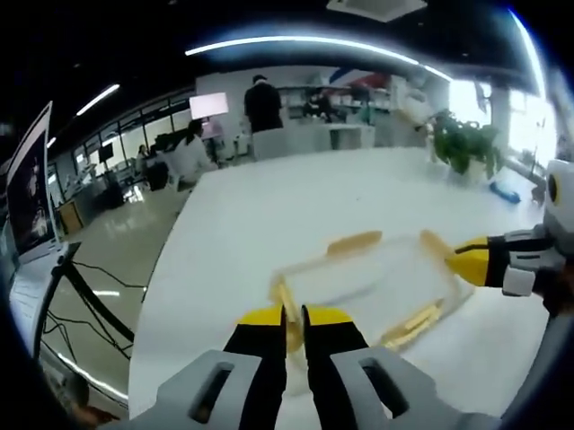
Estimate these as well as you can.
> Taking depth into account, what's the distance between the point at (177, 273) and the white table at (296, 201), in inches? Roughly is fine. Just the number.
14
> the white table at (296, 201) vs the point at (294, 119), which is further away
point at (294, 119)
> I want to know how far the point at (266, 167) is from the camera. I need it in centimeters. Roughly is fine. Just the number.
89
